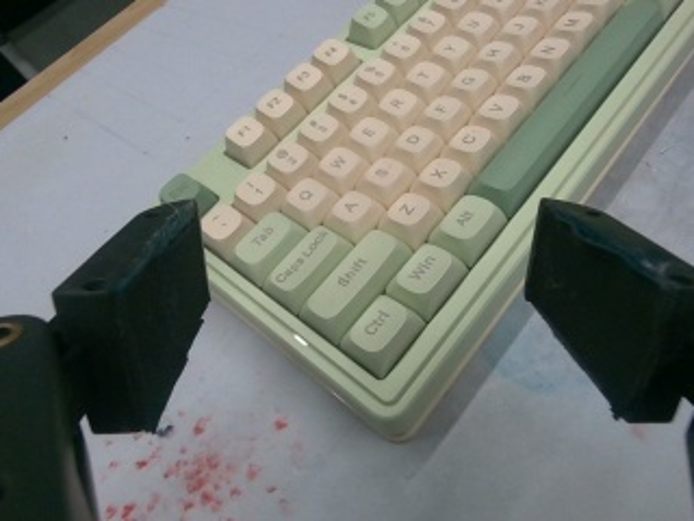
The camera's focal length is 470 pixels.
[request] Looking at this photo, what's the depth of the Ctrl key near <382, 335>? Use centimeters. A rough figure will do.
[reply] Roughly 14 cm.
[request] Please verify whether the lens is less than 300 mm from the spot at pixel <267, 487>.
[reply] Yes
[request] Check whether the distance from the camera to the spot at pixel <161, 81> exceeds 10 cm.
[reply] Yes
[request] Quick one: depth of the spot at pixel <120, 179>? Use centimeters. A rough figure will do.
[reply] The camera is 27 cm from the spot at pixel <120, 179>.
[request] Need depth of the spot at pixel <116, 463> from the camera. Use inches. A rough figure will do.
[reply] 7 in.
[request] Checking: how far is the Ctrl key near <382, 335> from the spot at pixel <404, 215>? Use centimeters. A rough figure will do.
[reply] Somewhere around 4 cm.
